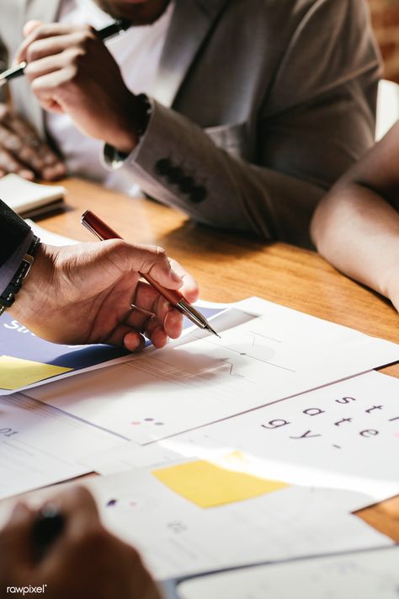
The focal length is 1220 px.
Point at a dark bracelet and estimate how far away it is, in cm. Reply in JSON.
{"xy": [143, 113], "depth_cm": 138.0}
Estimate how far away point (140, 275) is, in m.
1.014
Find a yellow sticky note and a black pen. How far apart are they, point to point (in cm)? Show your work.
Yellow sticky note: pixel (213, 484), depth ≈ 77.1 cm
Black pen: pixel (46, 530), depth ≈ 71.3 cm
Difference across the image ≈ 9.9 cm
Depth difference = 77.1 - 71.3 = 5.8 cm
Straight-line distance = sqrt(difference across the image^2 + depth difference^2) = sqrt(9.9^2 + 5.8^2) = 11.5 cm
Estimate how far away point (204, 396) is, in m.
0.889
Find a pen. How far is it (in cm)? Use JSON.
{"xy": [165, 292], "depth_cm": 100.1}
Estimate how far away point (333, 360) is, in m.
0.932
